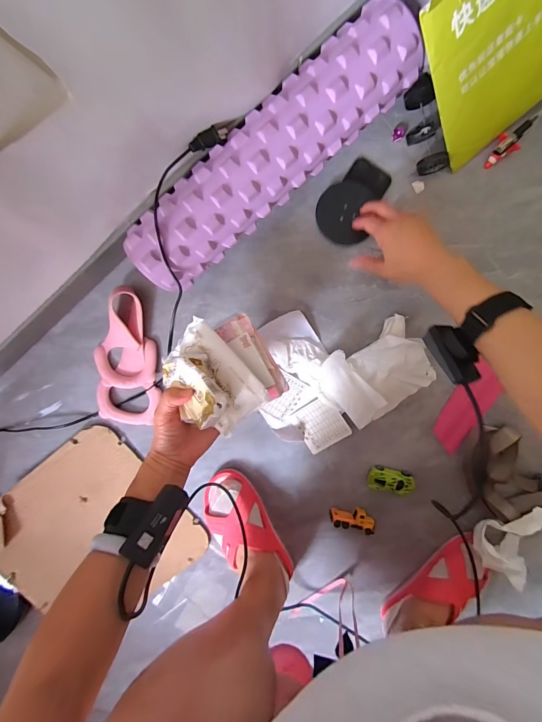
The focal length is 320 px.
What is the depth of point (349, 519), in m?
0.539
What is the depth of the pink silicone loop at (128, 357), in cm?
52.5
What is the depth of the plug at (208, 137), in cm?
40.4
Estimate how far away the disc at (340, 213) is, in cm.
47.5
